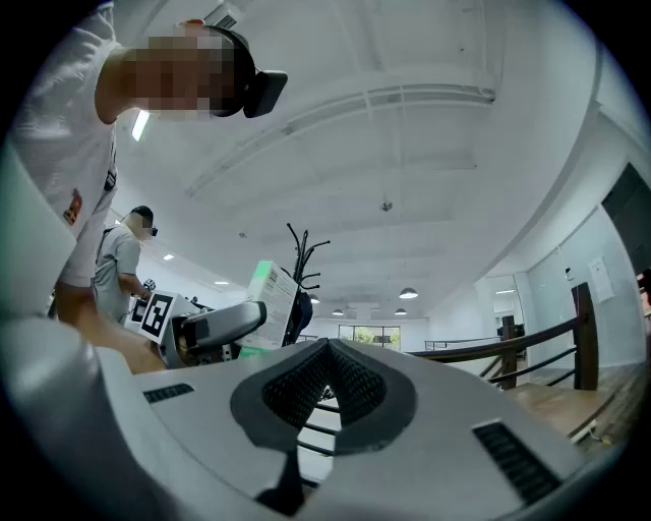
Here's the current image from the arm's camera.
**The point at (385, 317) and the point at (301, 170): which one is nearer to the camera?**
The point at (301, 170) is nearer.

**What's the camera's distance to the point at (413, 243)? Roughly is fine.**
I'd estimate 4.4 metres.

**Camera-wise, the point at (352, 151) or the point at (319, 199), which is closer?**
Closer: the point at (352, 151)

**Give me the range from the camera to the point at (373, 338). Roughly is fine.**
Looks like 7.4 metres.

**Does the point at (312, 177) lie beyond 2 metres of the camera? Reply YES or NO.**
YES

